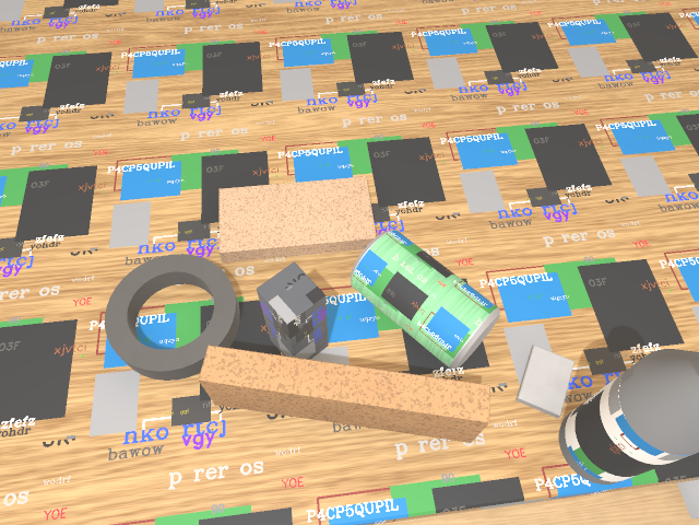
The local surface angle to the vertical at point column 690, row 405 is 25°.
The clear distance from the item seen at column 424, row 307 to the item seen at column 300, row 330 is 4.6cm.
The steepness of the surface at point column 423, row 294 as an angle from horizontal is 22°.
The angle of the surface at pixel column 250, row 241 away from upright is 90°.
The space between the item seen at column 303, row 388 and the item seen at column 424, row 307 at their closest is 2.4cm.
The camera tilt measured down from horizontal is 60°.
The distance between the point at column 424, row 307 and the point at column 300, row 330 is 10.4cm.
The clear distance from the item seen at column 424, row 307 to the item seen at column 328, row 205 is 1.5cm.
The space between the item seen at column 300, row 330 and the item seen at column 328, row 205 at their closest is 6.6cm.
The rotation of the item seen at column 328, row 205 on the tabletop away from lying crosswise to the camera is 7°.
